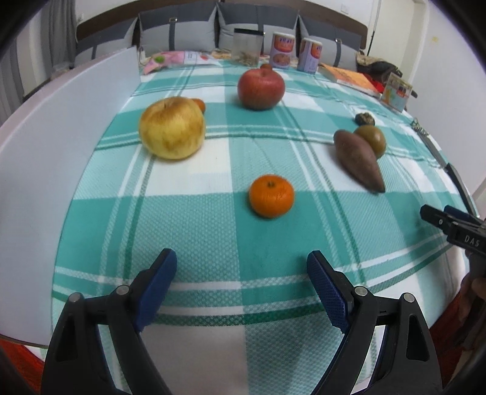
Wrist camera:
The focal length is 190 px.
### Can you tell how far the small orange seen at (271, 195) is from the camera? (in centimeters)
About 12.8 cm

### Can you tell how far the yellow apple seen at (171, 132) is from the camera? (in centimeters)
About 14.1 cm

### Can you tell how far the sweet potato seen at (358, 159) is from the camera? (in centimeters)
About 16.3 cm

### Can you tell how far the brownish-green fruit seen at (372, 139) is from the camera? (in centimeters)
About 17.5 cm

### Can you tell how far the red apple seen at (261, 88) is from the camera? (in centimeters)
About 21.4 cm

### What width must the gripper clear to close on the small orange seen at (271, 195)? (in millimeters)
About 34 mm

